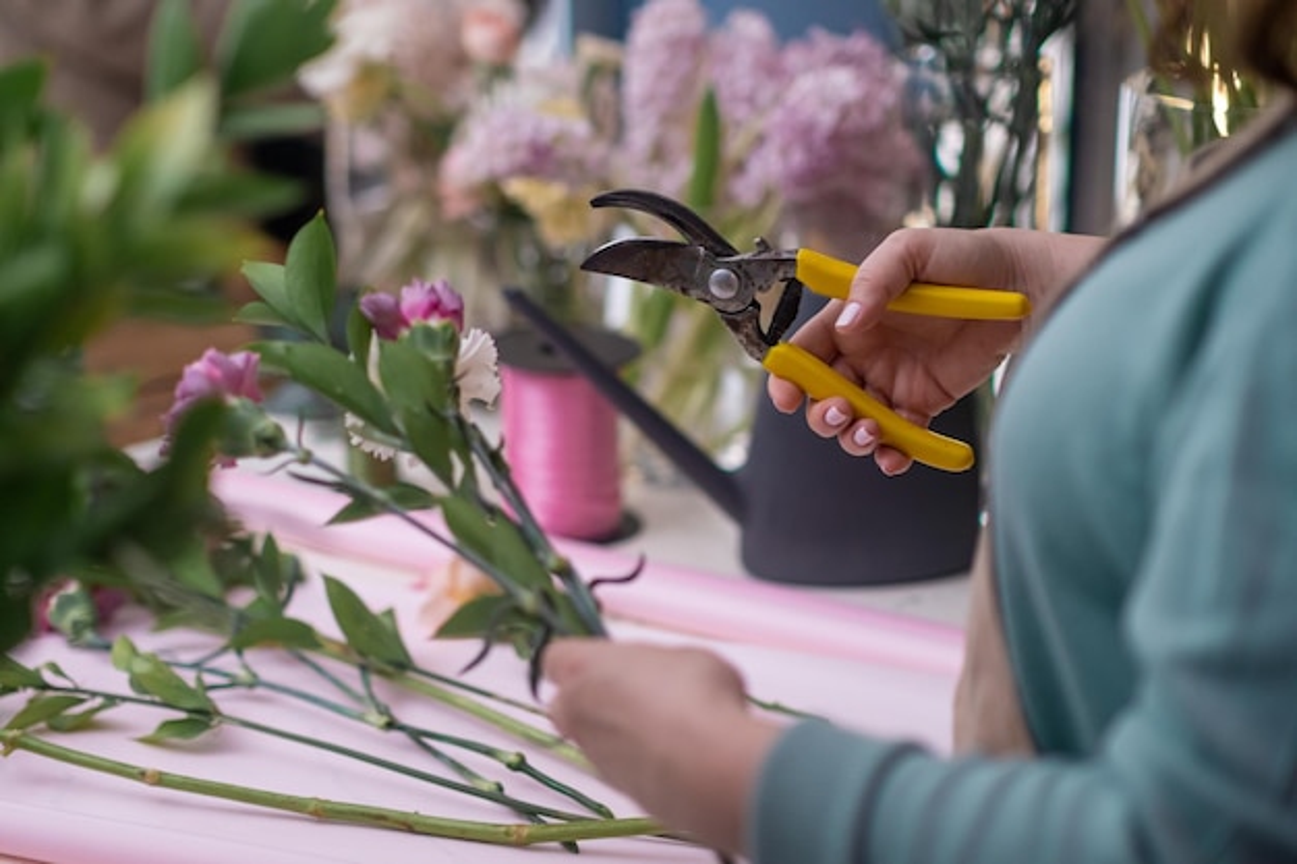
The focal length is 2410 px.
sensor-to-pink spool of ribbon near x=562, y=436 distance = 158.2 centimetres
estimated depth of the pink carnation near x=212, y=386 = 120.3 centimetres
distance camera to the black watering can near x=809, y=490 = 151.7 centimetres
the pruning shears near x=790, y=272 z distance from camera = 117.1 centimetres
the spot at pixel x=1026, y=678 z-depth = 96.8 centimetres
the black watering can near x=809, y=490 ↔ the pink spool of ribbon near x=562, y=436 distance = 17.3 centimetres
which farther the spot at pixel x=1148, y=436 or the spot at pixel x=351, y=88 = the spot at pixel x=351, y=88
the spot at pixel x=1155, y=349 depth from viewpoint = 89.0 centimetres
